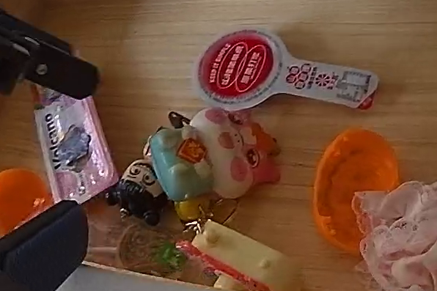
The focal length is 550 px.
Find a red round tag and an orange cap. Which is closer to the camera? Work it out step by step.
Red round tag: pixel (249, 61), depth ≈ 31.9 cm
Orange cap: pixel (355, 175), depth ≈ 25.5 cm
Depths: 25.5 < 31.9
Closer to the camera: orange cap
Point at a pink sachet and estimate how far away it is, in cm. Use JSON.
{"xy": [74, 145], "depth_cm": 32.2}
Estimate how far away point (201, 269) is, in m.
0.262
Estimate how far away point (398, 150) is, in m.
0.275
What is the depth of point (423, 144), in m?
0.273
